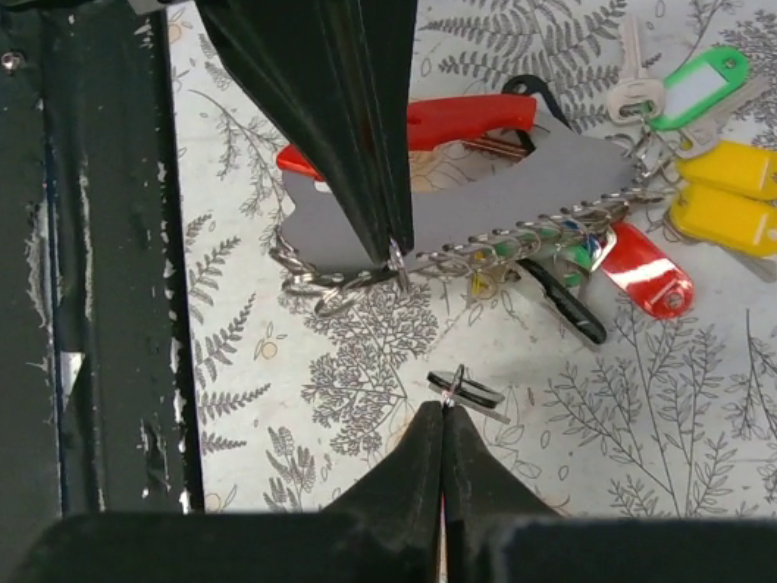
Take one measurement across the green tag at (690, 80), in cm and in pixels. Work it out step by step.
Actual size ~ 2.3 cm
Edges: (680, 66), (710, 108)
Apparent size = sqrt((710 - 680)**2 + (108 - 66)**2) = 52 px
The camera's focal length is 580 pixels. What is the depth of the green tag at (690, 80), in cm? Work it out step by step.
Distance = focal length * actual size / apparent size = 580 * 2.3 / 52 = 25.7 cm
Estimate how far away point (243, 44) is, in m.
0.13
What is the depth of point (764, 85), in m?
0.24
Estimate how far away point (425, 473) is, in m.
0.10
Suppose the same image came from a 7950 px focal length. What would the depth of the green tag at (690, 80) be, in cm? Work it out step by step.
Distance = focal length * actual size / apparent size = 7950 * 2.3 / 52 = 351.6 cm
